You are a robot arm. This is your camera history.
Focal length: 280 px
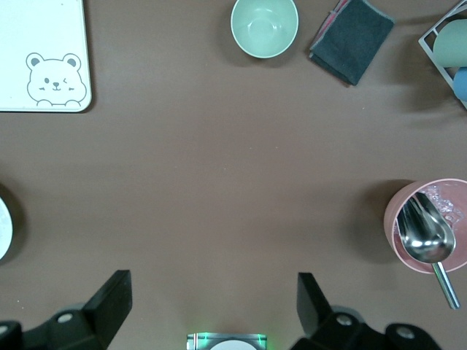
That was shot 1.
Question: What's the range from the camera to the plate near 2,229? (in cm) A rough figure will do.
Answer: about 59 centimetres

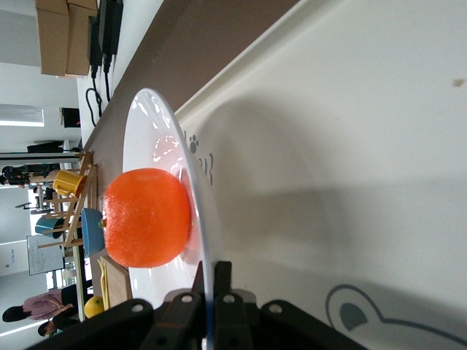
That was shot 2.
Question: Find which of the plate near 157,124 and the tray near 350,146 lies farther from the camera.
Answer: the plate

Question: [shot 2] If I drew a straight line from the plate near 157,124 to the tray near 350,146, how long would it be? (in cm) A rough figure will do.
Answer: about 15 centimetres

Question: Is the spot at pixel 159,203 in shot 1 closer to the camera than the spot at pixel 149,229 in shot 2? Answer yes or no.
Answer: no

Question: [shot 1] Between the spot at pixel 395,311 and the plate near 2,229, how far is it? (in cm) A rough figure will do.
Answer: about 91 centimetres

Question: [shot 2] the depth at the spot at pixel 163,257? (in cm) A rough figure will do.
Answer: about 20 centimetres

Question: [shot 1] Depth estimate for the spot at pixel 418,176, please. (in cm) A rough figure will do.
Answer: about 61 centimetres

